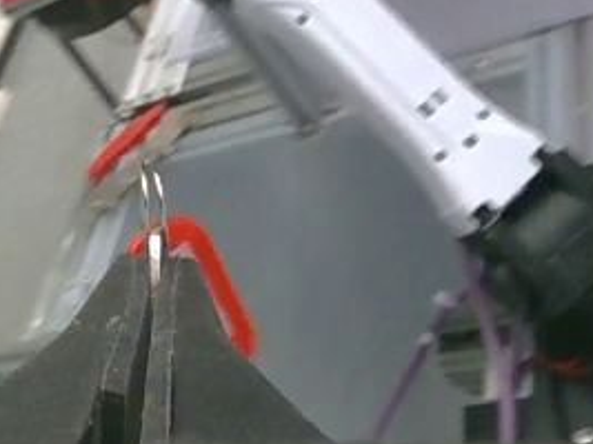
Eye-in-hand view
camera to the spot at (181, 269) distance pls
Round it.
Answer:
13 cm.
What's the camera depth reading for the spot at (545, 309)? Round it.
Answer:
56 cm.
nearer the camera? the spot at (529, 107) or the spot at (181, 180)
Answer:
The spot at (529, 107).
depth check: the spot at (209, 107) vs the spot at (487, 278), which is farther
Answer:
The spot at (209, 107).
